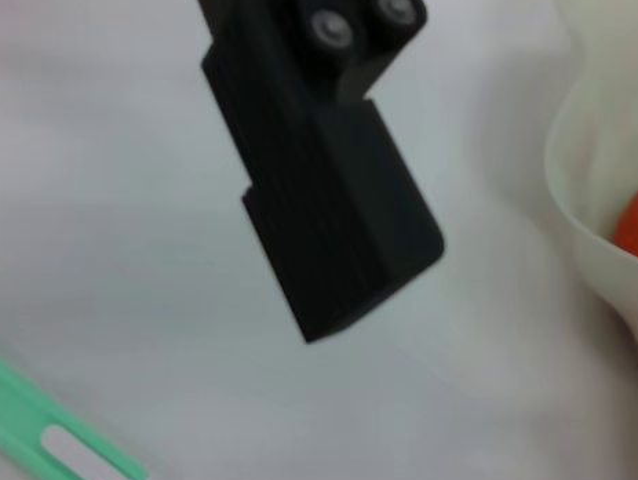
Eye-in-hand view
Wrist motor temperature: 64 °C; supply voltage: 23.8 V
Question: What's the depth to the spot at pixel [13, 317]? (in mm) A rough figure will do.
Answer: 210 millimetres

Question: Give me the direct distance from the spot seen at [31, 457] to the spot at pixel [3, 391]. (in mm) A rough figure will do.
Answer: 17 millimetres

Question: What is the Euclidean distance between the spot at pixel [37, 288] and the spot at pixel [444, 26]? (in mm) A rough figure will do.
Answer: 170 millimetres

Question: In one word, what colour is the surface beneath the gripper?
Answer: White

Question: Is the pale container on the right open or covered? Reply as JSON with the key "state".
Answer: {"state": "open"}

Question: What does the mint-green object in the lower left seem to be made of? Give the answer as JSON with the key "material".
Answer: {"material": "plastic"}

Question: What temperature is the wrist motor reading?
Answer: The wrist motor is reading 64 °C.

